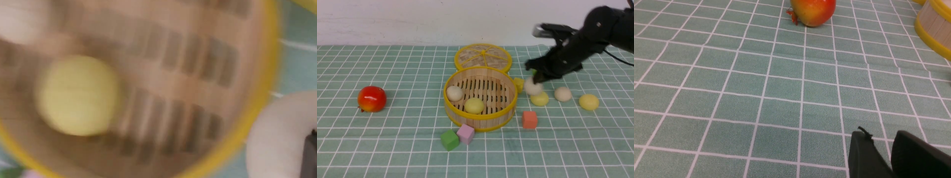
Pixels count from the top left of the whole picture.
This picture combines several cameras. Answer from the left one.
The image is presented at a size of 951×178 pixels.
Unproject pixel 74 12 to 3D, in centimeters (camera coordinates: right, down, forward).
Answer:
(-6.4, -5.9, 27.1)

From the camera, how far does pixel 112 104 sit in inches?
9.83

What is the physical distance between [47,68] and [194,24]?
0.121m

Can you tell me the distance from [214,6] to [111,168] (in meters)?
0.133

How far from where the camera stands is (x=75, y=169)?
24.8 centimetres

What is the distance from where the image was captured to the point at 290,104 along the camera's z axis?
0.120m

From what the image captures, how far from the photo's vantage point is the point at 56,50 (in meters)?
0.274

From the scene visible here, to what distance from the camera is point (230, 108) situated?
0.731ft

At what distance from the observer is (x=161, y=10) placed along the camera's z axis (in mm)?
249

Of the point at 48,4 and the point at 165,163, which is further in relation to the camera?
the point at 48,4

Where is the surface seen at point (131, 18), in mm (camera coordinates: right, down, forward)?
(-19, -52, 256)

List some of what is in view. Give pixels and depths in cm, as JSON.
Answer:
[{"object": "basket", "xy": [265, 60], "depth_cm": 19.2}]

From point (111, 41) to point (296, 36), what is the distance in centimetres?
13.8

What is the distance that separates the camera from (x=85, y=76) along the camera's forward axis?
241 mm

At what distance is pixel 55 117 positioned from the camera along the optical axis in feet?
0.788

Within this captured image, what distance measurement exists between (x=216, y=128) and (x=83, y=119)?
9.1cm

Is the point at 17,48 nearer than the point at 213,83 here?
No

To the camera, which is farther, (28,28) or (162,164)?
(28,28)
